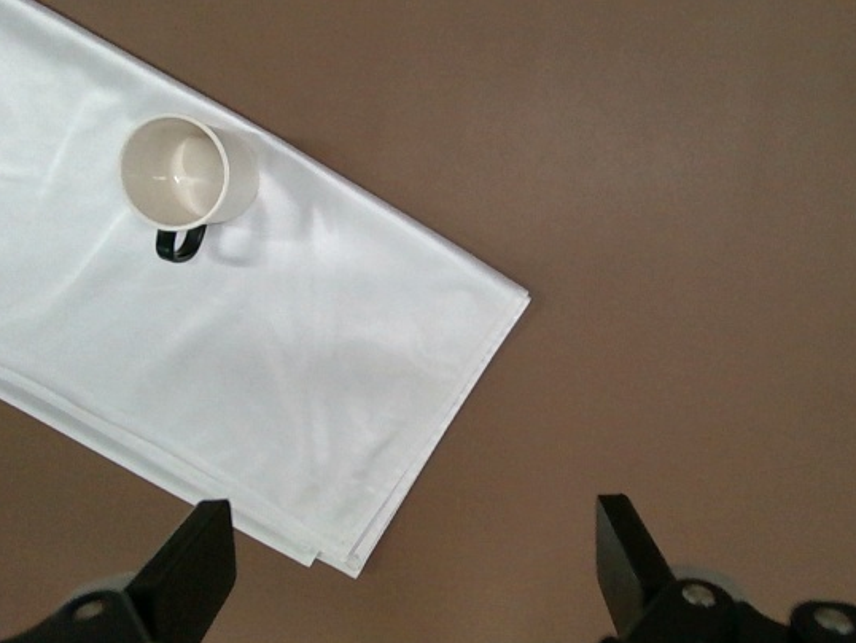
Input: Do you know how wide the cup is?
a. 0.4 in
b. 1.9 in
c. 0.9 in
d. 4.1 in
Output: d
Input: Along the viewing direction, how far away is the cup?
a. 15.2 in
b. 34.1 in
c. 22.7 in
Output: c
